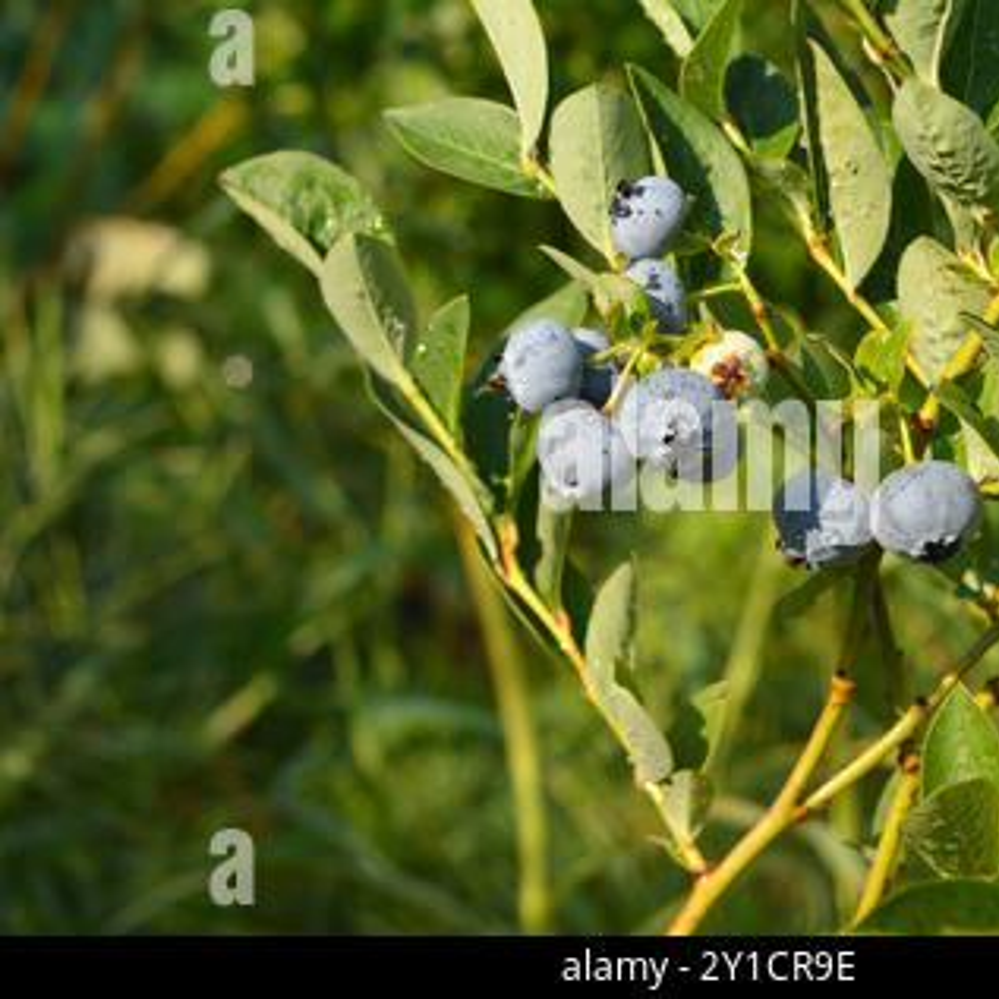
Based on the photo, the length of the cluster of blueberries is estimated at 6.1 cm.
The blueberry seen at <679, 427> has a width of 1.6 cm.
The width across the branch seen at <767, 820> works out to 0.4 cm.
